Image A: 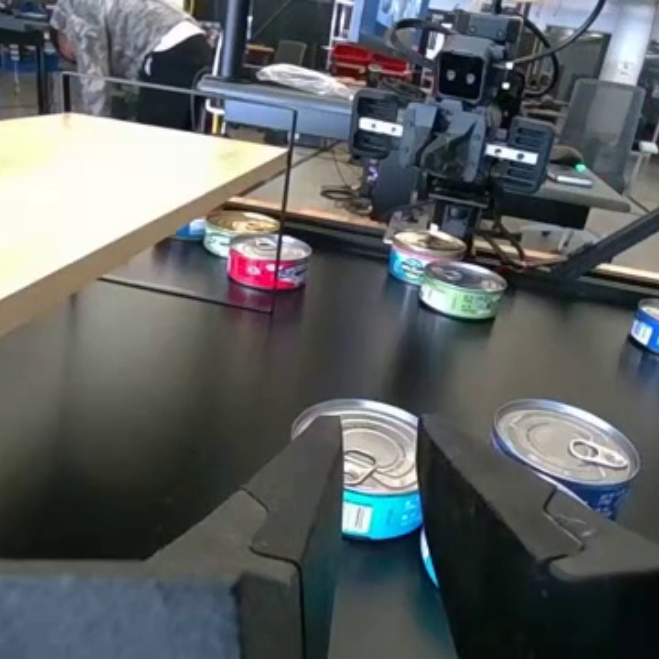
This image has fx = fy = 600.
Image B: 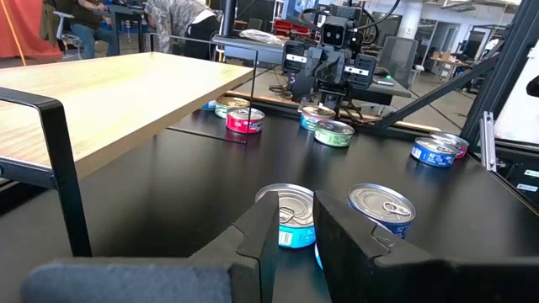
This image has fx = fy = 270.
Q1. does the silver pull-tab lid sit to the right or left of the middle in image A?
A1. right

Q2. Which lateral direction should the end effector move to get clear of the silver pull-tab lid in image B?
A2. left

